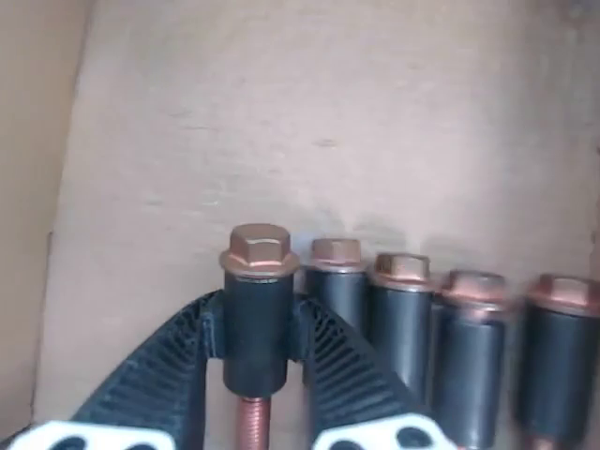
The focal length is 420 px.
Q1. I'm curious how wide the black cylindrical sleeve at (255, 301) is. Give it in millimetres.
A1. Approx. 17 mm.

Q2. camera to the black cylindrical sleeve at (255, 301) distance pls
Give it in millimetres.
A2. Approx. 110 mm.

